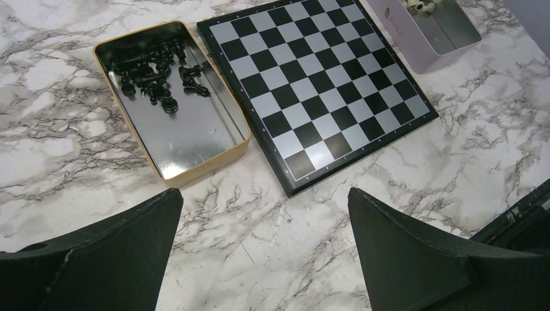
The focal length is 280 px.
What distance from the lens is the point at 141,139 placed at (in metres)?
0.349

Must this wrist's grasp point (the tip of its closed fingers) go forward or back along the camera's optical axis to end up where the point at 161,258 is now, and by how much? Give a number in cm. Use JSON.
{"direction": "back", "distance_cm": 2.7}

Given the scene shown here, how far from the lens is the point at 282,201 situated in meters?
0.365

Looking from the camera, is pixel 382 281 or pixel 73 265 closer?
pixel 73 265

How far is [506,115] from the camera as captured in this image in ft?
1.625

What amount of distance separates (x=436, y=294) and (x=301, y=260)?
29.4 cm

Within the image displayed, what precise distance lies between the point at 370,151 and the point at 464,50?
0.267 m

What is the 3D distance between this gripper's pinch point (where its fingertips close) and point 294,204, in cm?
22.4

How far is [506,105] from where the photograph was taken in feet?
1.651

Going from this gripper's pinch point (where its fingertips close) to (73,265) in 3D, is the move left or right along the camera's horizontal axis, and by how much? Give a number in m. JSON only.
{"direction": "left", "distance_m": 0.043}

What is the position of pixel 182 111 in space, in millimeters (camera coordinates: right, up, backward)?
(-126, 63, -372)

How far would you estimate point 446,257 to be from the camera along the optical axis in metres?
0.064

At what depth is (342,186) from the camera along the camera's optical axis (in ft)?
1.276

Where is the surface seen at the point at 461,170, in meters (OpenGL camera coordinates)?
(0.290, -0.018, -0.439)

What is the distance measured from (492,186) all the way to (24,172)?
0.643 meters

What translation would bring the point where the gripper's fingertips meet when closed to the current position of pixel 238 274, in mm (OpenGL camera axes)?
(-39, -117, -179)

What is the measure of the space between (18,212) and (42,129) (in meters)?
0.098

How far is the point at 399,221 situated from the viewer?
0.096 metres

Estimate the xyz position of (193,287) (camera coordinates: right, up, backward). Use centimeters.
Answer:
(-9.5, -14.5, -31.4)

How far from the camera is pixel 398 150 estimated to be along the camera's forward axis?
42.6 centimetres

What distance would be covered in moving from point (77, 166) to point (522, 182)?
0.653 metres

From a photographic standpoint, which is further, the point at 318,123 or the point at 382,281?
the point at 318,123

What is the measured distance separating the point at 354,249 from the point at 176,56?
35.7cm

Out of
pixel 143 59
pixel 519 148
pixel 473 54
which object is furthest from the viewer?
pixel 473 54

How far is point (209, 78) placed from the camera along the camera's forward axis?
38.3 centimetres

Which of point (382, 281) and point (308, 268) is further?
point (308, 268)

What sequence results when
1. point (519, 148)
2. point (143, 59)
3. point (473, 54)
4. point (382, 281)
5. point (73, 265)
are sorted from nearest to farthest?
point (73, 265)
point (382, 281)
point (143, 59)
point (519, 148)
point (473, 54)
